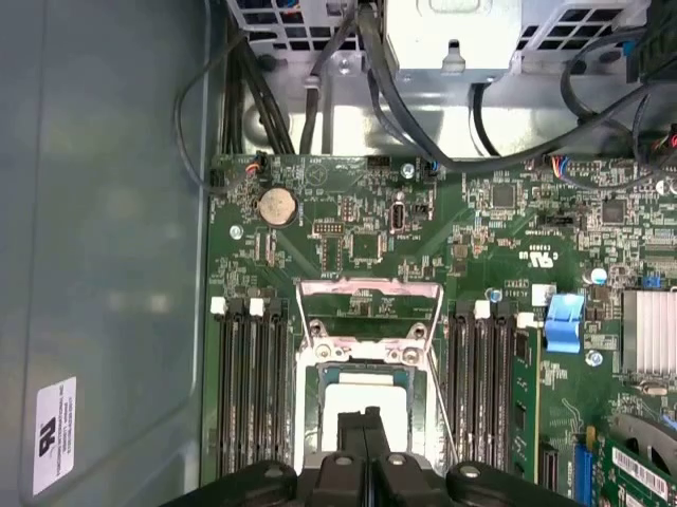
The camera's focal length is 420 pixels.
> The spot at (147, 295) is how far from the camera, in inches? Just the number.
7.0
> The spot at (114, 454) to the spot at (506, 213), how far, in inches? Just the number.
8.4
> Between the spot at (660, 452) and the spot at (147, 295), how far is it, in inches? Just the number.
8.7
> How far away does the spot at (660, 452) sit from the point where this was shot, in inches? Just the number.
6.6
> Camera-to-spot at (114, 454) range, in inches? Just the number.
6.1
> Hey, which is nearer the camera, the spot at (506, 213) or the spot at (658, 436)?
spot at (658, 436)
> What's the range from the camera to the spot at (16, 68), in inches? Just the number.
4.1
